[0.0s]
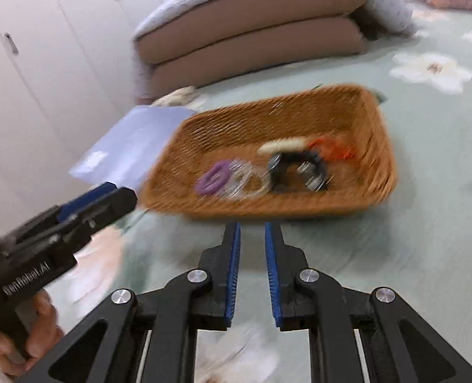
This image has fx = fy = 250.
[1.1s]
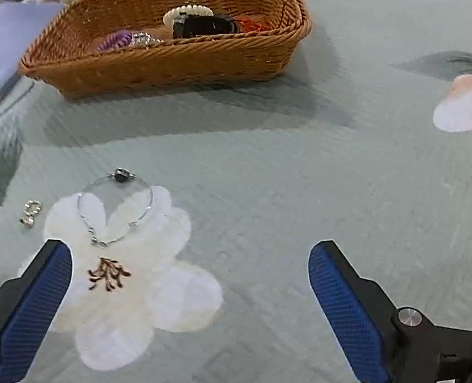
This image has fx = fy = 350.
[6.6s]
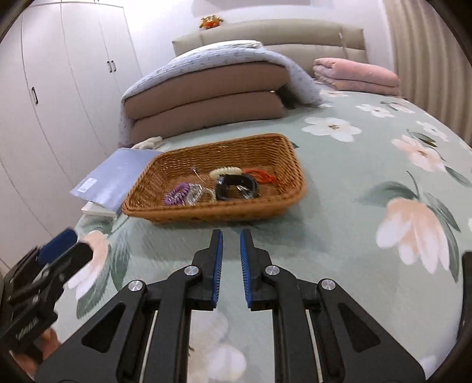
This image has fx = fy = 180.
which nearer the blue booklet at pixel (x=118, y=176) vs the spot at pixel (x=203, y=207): The spot at pixel (x=203, y=207).
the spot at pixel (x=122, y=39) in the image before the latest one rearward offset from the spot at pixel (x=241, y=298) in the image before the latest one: 11.7 cm.
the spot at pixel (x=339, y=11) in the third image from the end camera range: 44.7 cm.
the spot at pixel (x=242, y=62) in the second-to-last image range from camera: 28.9 cm.
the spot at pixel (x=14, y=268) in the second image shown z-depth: 21.5 cm.
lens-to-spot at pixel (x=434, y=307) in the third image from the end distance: 14.5 cm.
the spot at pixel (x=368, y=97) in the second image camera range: 29.6 cm.
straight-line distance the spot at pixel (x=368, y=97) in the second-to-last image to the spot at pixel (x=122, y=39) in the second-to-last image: 25.1 cm.
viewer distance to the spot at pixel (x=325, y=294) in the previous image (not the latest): 10.9 cm.
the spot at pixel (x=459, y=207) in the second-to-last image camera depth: 21.8 cm.
